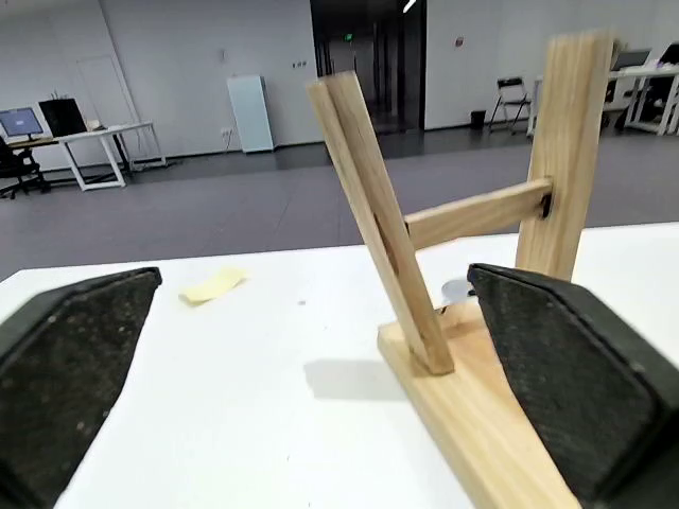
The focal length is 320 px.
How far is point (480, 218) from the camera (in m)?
0.222
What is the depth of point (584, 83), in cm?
19.3
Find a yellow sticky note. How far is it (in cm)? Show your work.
Pixel: (227, 278)
Opposite edges: (187, 301), (242, 270)
Size in pixels = √((242 - 187)² + (301 - 270)²) = 63 px
Actual size ≈ 8.4 cm
Distance from the camera = focal length × actual size / size in pixels = 320 × 8.4 / 63 = 42.7 cm
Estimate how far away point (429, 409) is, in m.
0.226
